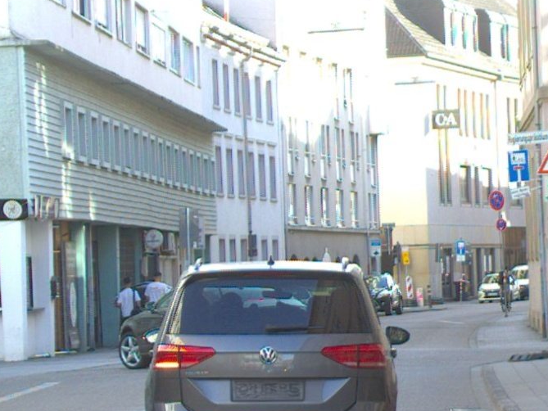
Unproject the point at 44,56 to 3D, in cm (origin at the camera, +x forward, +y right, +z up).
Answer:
(5631, -458, 295)

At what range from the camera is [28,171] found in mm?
56255

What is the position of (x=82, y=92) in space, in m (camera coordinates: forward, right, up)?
(60.43, -4.11, 2.39)

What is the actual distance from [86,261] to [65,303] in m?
3.12

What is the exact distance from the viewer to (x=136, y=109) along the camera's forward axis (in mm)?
68159

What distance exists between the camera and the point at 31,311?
184 ft

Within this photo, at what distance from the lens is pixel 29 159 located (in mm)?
56288

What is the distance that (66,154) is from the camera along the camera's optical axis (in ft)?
189

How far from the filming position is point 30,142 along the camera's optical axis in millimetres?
56261

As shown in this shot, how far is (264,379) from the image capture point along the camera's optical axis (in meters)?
18.8

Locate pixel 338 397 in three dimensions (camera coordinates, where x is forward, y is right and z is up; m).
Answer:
(18.80, 0.43, -1.28)

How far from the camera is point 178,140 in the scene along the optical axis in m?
76.8

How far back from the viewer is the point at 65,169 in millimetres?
57315
